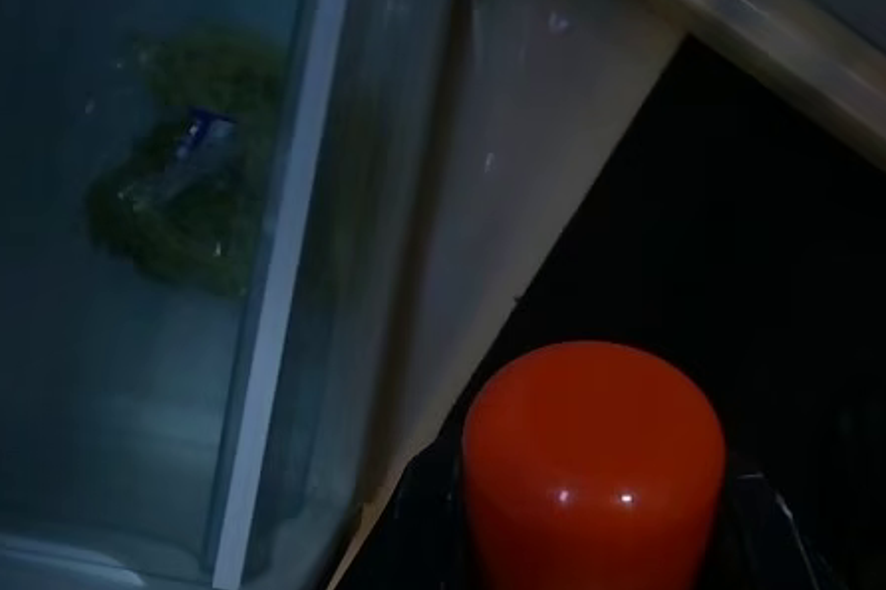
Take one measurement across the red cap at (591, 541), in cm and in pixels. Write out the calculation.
Actual span ≈ 2.2 cm
Edges: (468, 511), (695, 568)
Apparent span = √((695 − 468)² + (568 − 511)²) = 234 px
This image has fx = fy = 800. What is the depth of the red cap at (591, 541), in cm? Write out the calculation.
Distance from the camera = focal length × actual span / apparent span = 800 × 2.2 / 234 = 7.5 cm
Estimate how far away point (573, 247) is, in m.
0.620
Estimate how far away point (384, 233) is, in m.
0.512
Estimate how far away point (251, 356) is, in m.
0.309
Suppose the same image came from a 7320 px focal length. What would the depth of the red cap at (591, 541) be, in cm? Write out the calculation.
Distance from the camera = focal length × actual span / apparent span = 7320 × 2.2 / 234 = 68.8 cm
